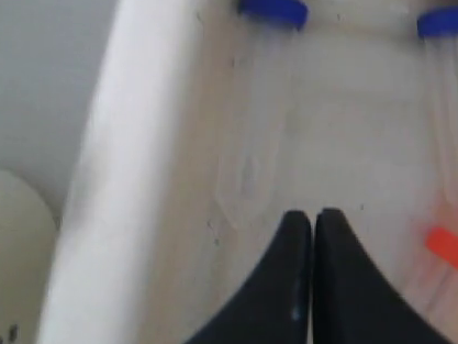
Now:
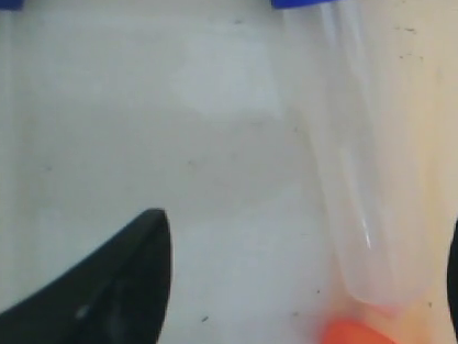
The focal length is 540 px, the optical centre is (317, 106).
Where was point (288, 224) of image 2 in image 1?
[416, 164]
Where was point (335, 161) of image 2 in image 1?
[447, 130]
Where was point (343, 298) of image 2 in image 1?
[446, 215]
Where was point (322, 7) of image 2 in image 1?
[446, 42]
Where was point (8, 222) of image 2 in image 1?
[276, 135]
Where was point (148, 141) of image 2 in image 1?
[347, 104]
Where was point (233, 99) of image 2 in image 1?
[392, 88]
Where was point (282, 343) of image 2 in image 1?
[407, 235]
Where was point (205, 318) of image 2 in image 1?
[362, 207]
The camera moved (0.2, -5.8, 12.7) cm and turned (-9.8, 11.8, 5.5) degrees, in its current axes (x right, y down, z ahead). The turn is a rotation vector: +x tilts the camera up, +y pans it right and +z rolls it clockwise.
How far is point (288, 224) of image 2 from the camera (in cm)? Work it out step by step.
In image 1: (416, 164)
Lens distortion: small
Without the rotation = (416, 164) rotated by (9.8, -11.8, -5.5) degrees = (304, 67)
Shift in y = 67 − 224 = -157 px
Pixels from centre = 67 − 106 = -39 px
Depth = (focal length × move down − pixels from centre × move ahead) / shift = (540 × (-5.8) − (-39) × 12.7) / (-157) = (-3132 − (-495.3)) / (-157) = -2636.7 / (-157) = 16.8 cm
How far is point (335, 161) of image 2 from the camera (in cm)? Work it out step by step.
In image 1: (447, 130)
Lens distortion: small
Without the rotation = (447, 130) rotated by (9.8, -11.8, -5.5) degrees = (331, 31)
Shift in y = 31 − 161 = -130 px
Pixels from centre = 31 − 106 = -75 px
Depth = (focal length × move down − pixels from centre × move ahead) / shift = (540 × (-5.8) − (-75) × 12.7) / (-130) = (-3132 − (-952.5)) / (-130) = -2179.5 / (-130) = 16.8 cm
